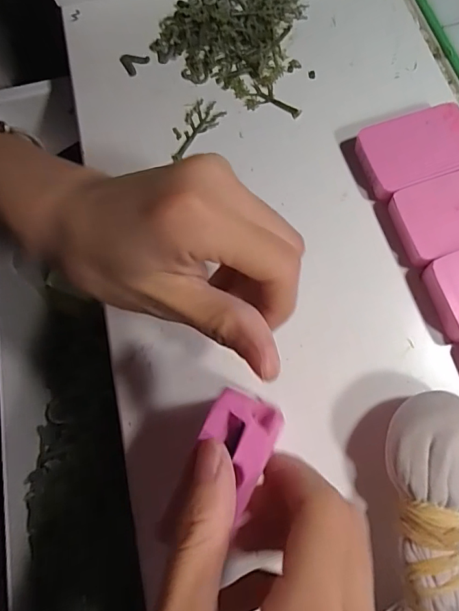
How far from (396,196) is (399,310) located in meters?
0.066

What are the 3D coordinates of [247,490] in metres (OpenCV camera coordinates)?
(0.009, 0.062, 0.169)

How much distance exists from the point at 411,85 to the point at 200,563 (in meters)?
0.287

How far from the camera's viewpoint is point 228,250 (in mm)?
146

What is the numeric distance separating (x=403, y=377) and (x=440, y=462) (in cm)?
5.5

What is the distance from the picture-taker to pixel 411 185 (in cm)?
22.8

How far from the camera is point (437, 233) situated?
8.76 inches

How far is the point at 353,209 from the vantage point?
248 mm

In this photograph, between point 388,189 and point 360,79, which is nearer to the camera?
point 388,189

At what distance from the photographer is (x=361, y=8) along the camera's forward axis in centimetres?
27.3

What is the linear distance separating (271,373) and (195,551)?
0.179 feet

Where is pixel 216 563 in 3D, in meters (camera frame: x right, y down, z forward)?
(-0.001, 0.074, 0.148)

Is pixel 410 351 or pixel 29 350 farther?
pixel 29 350

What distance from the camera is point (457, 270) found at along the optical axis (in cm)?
21.5

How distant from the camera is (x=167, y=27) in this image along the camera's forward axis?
28.9 cm

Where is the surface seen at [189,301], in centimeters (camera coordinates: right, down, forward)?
(-1.3, -0.4, 15.9)

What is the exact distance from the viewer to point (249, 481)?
0.169 metres

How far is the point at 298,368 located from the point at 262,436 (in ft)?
0.242

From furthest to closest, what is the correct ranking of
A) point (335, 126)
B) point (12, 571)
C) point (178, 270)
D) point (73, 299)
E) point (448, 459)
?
point (73, 299), point (12, 571), point (335, 126), point (448, 459), point (178, 270)

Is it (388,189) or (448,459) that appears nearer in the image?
(448,459)

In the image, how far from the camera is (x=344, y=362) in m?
0.236

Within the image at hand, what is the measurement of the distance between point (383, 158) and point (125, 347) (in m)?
0.182

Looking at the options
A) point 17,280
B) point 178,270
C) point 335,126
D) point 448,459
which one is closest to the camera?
point 178,270
